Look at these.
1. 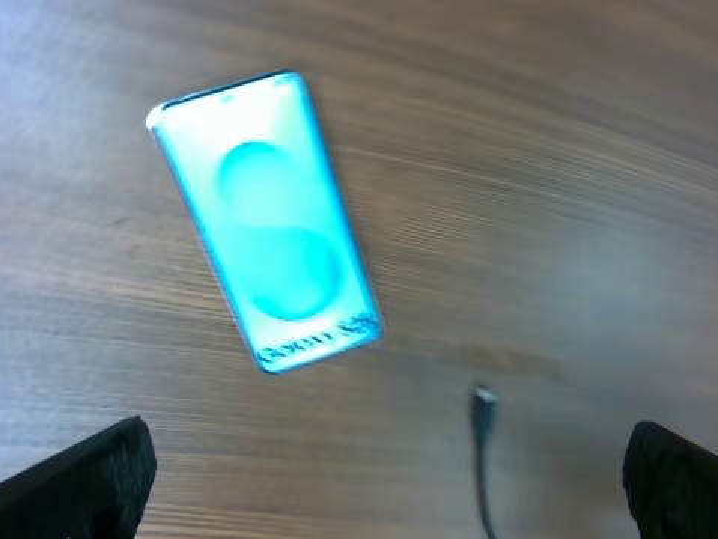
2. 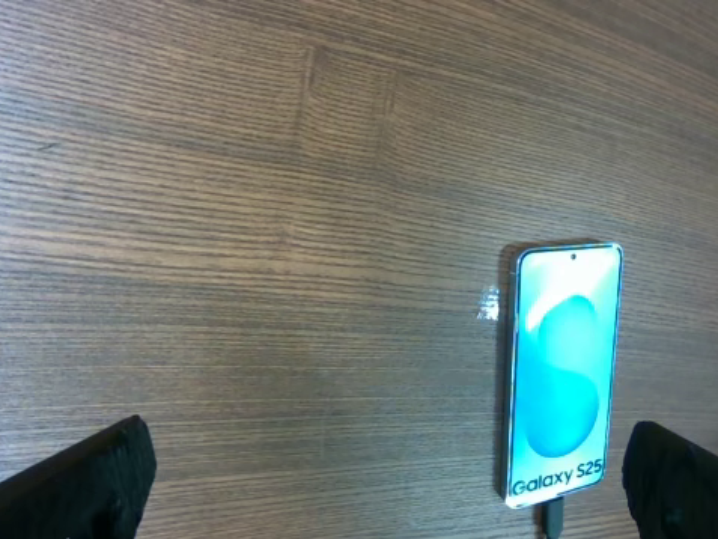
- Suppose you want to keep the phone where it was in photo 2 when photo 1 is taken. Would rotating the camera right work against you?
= yes
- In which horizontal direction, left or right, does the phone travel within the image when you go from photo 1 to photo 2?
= right
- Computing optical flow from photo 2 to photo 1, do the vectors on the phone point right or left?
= left
